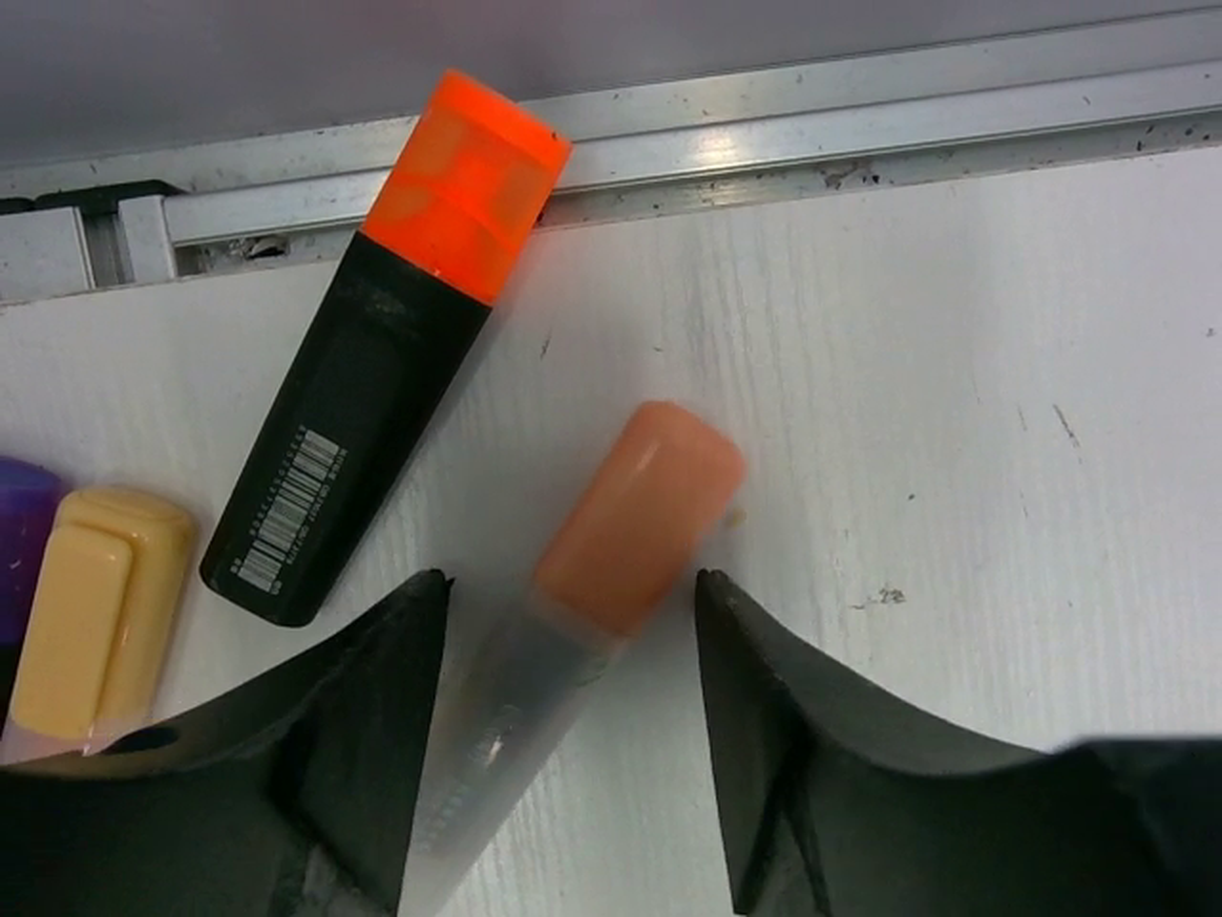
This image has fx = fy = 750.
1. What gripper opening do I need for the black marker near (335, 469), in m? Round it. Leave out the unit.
0.03
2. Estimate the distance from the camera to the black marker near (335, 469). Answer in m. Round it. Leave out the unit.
0.14
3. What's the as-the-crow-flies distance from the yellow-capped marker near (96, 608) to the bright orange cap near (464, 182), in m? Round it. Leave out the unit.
0.10
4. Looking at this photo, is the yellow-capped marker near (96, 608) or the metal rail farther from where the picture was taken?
metal rail
